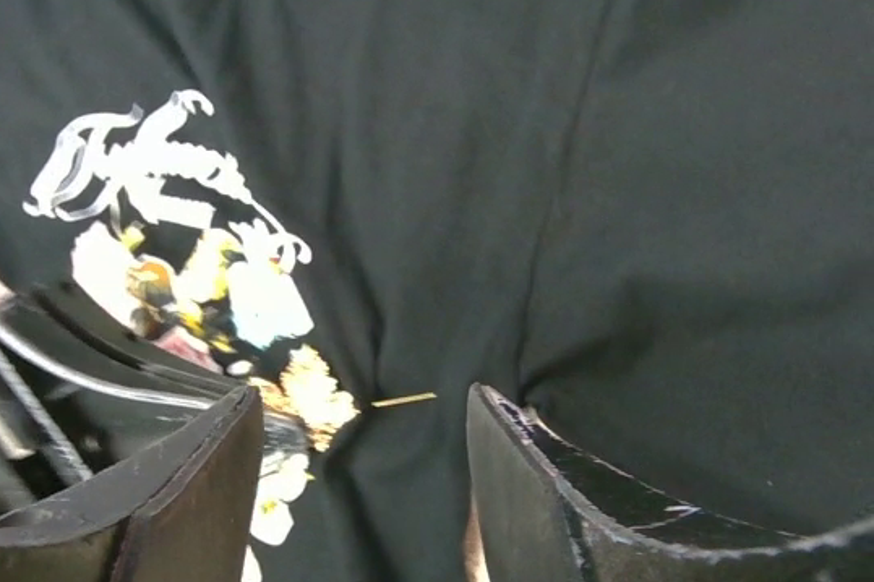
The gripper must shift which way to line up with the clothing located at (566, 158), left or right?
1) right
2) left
1) right

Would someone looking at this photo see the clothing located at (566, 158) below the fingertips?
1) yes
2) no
2) no

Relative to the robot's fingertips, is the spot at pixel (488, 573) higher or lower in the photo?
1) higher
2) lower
2) lower

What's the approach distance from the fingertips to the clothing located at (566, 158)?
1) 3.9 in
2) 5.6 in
1) 3.9 in

